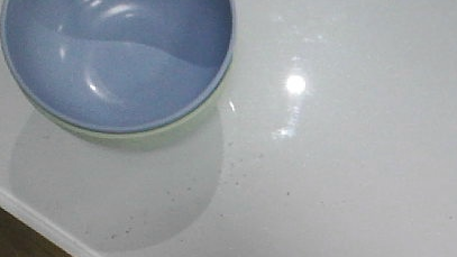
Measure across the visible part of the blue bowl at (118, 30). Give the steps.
Real size: about 13.0 cm
Opposite edges: (1, 39), (232, 39)
Size in the image = 232 - 1 = 231 px
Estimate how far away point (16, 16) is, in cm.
32.5
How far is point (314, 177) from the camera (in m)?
0.37
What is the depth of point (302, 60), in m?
0.41
